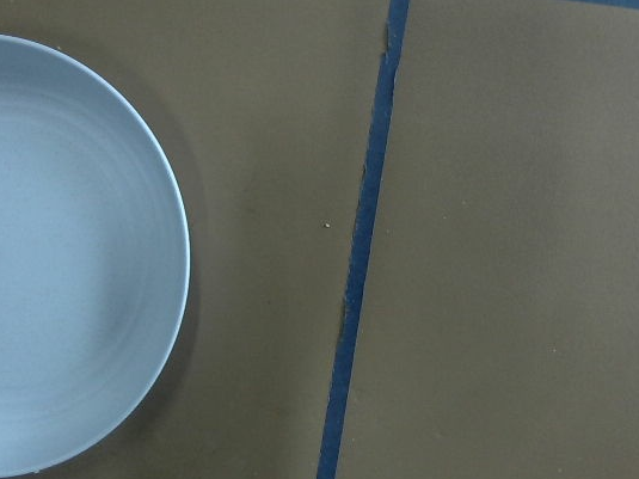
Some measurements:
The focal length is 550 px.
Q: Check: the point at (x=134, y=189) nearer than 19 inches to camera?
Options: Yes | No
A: Yes
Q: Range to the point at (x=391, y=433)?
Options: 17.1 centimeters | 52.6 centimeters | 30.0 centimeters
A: 30.0 centimeters
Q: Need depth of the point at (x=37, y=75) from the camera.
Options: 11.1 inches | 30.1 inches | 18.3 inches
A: 11.1 inches
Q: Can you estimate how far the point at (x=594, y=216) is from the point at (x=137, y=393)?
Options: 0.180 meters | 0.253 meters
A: 0.253 meters
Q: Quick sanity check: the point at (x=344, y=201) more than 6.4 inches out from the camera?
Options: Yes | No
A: Yes
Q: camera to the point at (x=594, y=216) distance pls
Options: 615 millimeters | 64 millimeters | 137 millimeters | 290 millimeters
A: 290 millimeters
